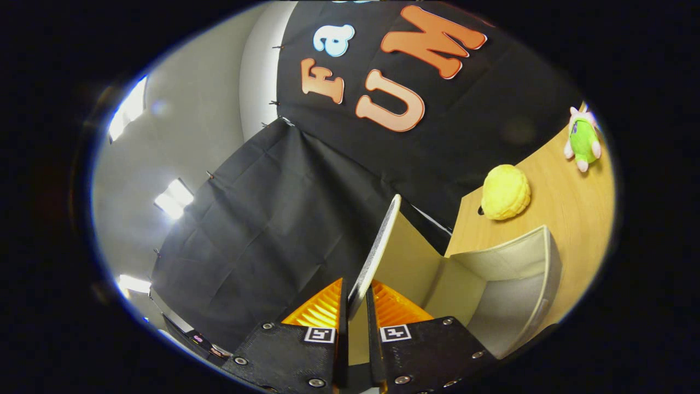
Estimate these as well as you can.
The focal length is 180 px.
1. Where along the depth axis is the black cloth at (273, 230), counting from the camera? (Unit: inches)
34.5 inches
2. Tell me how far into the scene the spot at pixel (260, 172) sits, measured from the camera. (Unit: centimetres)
100.3 centimetres
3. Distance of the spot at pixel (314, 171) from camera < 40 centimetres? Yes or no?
No
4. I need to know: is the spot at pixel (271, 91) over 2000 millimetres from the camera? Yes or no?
No
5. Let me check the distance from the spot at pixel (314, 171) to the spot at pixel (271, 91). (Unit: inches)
35.6 inches
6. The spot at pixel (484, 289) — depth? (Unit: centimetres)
27.1 centimetres
